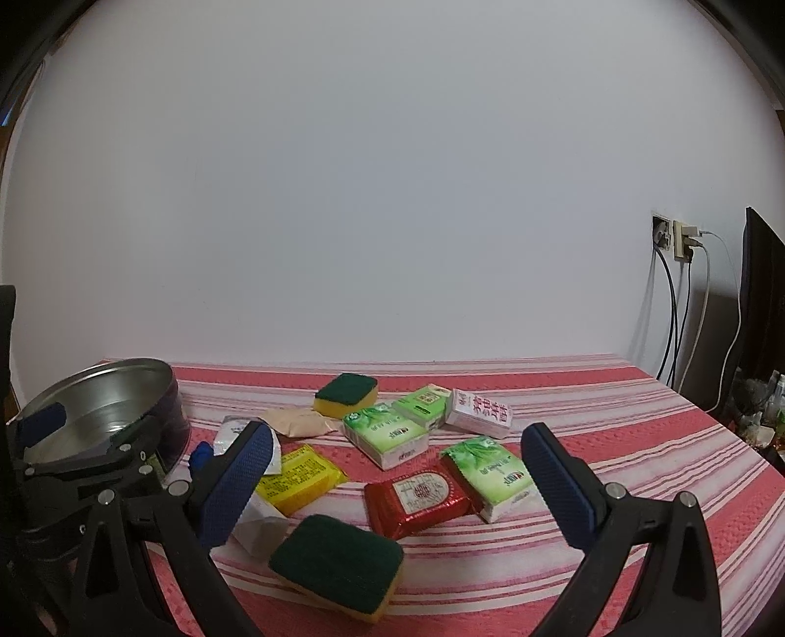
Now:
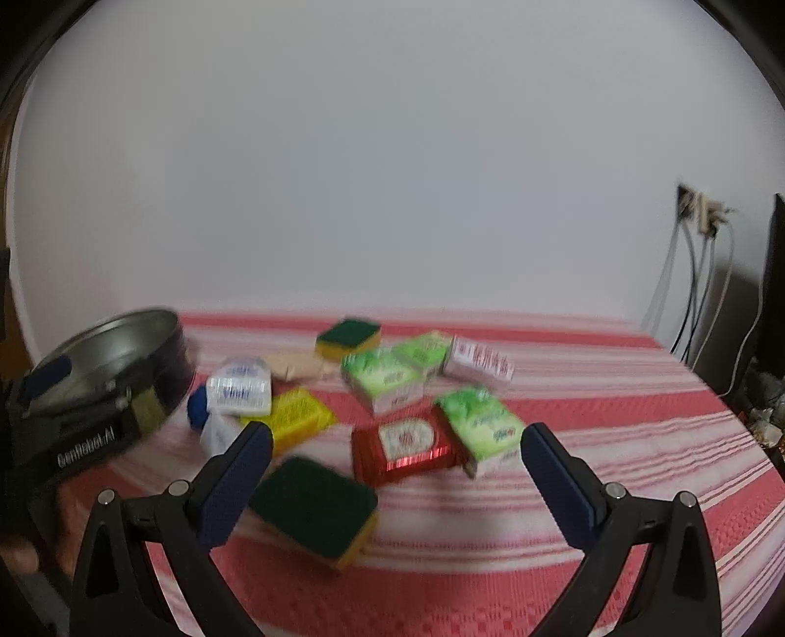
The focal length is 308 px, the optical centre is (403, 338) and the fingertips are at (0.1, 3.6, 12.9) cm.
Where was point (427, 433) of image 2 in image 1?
[441, 484]
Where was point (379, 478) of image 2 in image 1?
[399, 530]
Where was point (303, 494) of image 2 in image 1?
[331, 552]
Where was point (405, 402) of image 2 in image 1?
[412, 455]
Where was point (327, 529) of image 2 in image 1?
[357, 585]
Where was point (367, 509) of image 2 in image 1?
[395, 563]
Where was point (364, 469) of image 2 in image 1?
[382, 523]
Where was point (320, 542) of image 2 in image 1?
[352, 598]
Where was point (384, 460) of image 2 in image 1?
[403, 513]
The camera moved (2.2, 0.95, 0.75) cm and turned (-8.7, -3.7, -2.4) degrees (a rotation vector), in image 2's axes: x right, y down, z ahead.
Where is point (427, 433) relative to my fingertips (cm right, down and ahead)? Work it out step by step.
Same point in image 1: (441, 484)
Lens distortion: small
With the camera's turn undone = (441, 484) rotated by (8.7, 3.7, 2.4) degrees = (454, 433)
Parallax in x = 454 - 427 = 27 px
Pixels from centre = 454 - 403 = 51 px
Depth = (focal length * move right - pixels from centre * move ahead) / parallax = (308 * 2.2 - 51 * 0.75) / 27 = (677.6 - 38.25) / 27 = 639.35 / 27 = 23.7 cm
Right of the camera ≈ 1.9 cm
Down from the camera ≈ 7.6 cm
From the fingertips = (right, down, depth) - fingertips = (1.9, 7.6, 23.7) - (0.1, 3.6, 12.9) = (1.8, 4.0, 10.8) cm
Between the fingers? no
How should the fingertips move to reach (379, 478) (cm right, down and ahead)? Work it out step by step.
Same point in image 1: (399, 530)
Lens distortion: significant, but it mostly cancels in the depth
With the camera's turn undone = (399, 530) rotated by (8.7, 3.7, 2.4) degrees = (412, 470)
Parallax in x = 412 - 379 = 33 px
Pixels from centre = 412 - 403 = 9 px
Depth = (focal length * move right - pixels from centre * move ahead) / parallax = (308 * 2.2 - 9 * 0.75) / 33 = (677.6 - 6.75) / 33 = 670.85 / 33 = 20.3 cm
Right of the camera ≈ -1.7 cm
Down from the camera ≈ 10.1 cm
From the fingertips = (right, down, depth) - fingertips = (-1.7, 10.1, 20.3) - (0.1, 3.6, 12.9) = (-1.8, 6.5, 7.4) cm
Between the fingers? no
